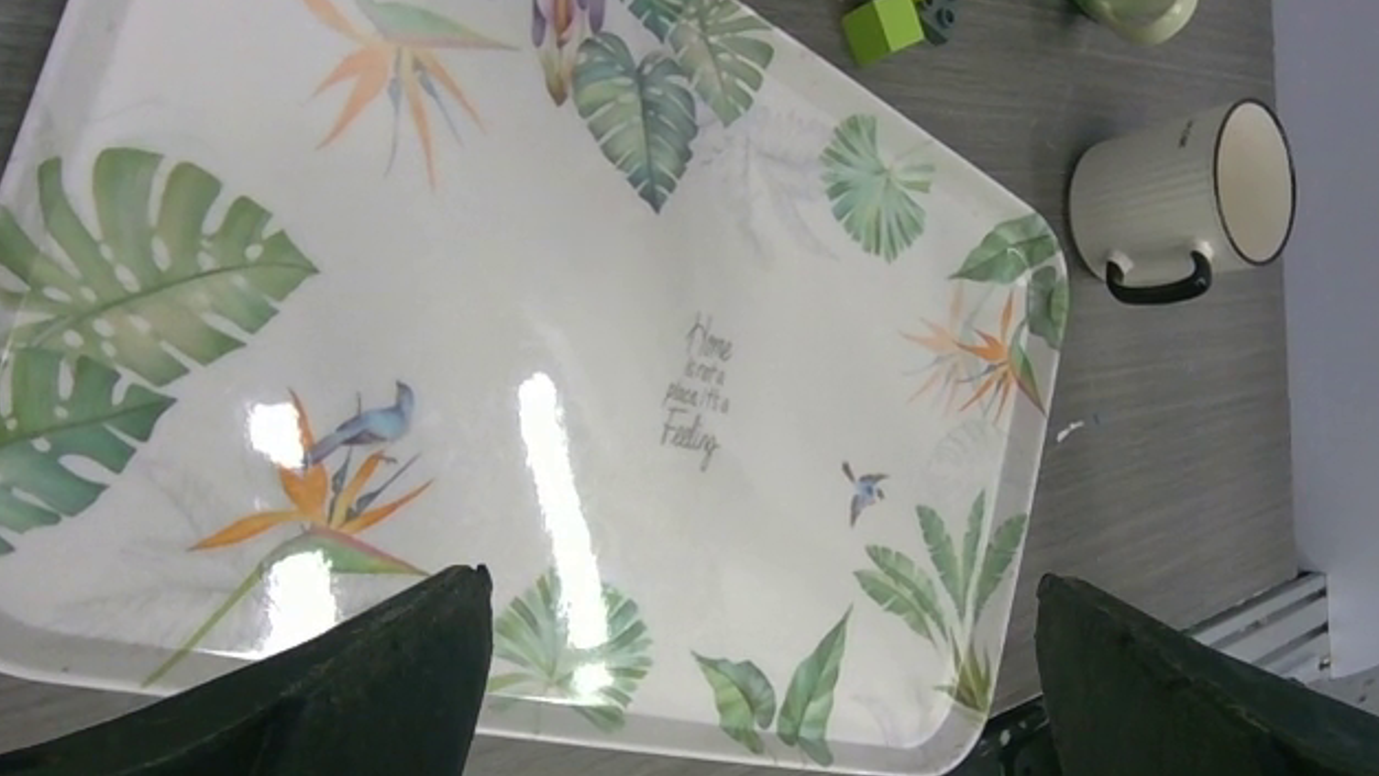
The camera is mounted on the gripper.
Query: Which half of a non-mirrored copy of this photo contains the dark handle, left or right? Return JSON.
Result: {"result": "right"}
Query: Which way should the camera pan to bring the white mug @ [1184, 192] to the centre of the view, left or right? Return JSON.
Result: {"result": "right"}
